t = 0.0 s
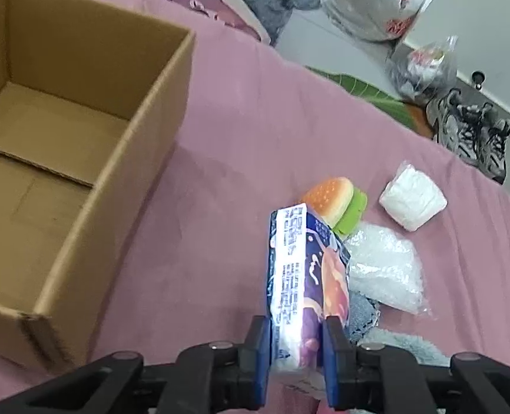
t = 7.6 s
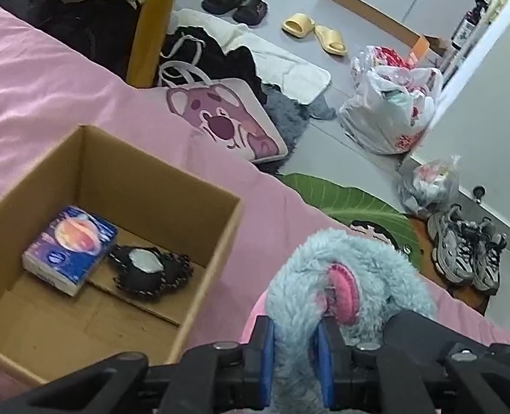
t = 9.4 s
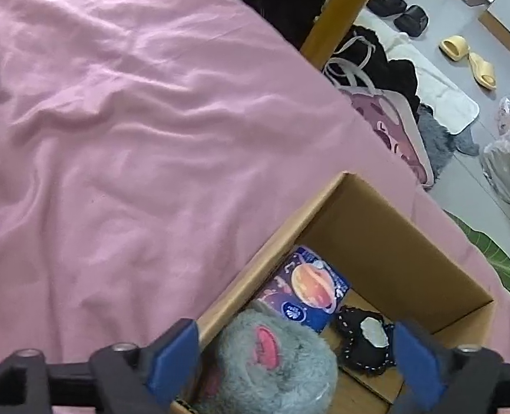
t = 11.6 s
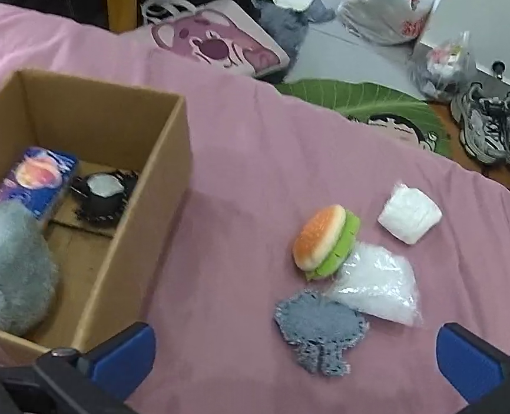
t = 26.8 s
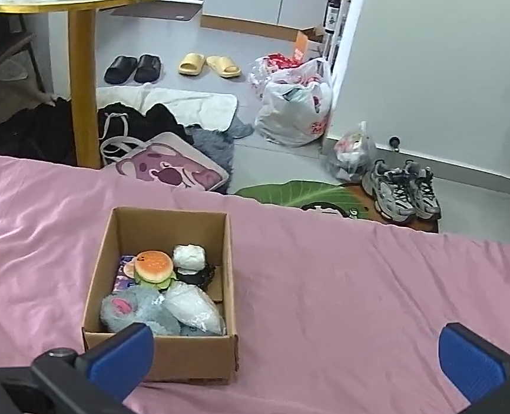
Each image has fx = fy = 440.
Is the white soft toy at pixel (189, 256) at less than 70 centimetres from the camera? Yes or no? Yes.
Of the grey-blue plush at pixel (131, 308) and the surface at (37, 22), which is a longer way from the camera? The surface at (37, 22).
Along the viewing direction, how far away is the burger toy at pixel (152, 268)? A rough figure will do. 48 centimetres.
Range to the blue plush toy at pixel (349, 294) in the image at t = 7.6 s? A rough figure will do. 15 centimetres.
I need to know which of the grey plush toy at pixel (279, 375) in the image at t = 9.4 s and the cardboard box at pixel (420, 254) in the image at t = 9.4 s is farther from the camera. The cardboard box.
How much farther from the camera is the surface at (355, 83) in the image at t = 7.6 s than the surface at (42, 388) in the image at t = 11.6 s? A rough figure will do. 148 centimetres.
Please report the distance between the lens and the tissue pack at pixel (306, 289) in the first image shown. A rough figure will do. 14 centimetres.
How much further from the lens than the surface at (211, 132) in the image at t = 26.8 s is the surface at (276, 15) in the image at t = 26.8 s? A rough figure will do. 79 centimetres.
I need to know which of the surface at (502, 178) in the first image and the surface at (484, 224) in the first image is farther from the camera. The surface at (502, 178) in the first image.
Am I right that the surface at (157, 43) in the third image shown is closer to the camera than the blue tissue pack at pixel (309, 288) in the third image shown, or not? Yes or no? No.
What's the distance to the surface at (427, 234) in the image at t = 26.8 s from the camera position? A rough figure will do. 66 centimetres.
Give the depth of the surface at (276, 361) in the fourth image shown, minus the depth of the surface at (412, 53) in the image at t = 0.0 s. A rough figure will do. -83 centimetres.
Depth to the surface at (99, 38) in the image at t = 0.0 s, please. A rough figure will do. 25 centimetres.
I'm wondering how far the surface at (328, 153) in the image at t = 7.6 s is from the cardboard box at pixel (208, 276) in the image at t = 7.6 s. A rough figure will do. 105 centimetres.
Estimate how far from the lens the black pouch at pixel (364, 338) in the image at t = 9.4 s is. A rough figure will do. 29 centimetres.
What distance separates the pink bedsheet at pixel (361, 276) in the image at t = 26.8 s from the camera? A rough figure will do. 58 centimetres.
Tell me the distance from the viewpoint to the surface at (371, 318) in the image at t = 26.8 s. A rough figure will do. 53 centimetres.
